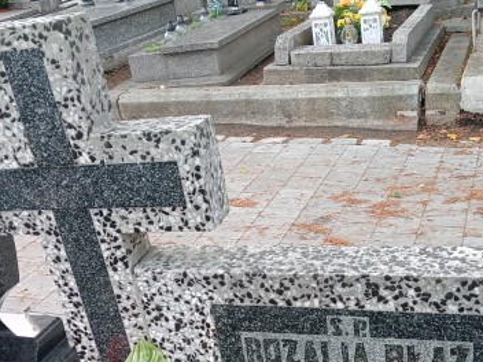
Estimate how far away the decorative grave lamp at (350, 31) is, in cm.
507.7
